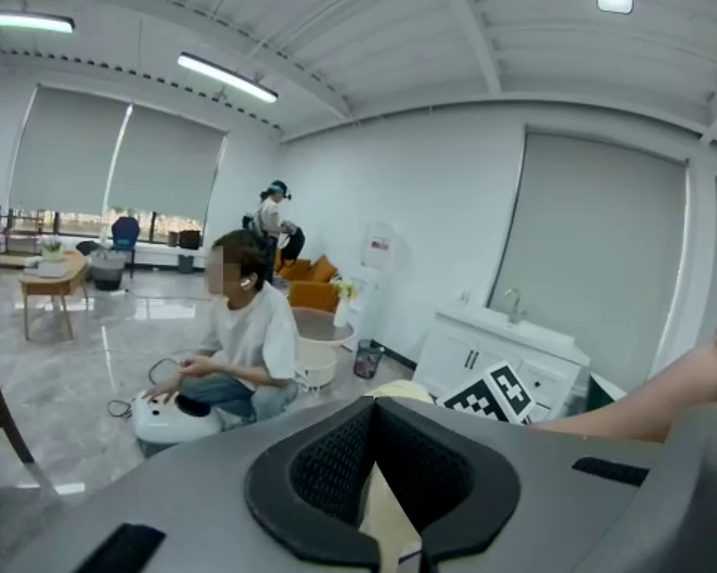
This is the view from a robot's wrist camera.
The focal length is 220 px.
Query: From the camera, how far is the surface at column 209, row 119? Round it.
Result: Approx. 2.8 m.
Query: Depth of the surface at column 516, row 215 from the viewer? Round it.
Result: Approx. 1.6 m.
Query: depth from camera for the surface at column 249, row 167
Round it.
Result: Approx. 3.6 m.
